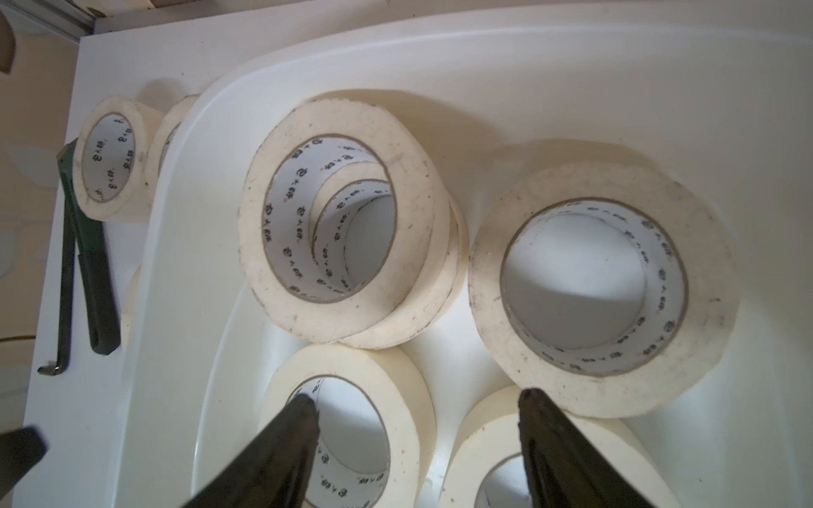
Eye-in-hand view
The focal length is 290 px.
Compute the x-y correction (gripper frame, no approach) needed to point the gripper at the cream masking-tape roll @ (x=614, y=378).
Shift 92 mm right and 24 mm down.
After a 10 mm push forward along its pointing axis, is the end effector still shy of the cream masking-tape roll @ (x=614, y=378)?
Yes.
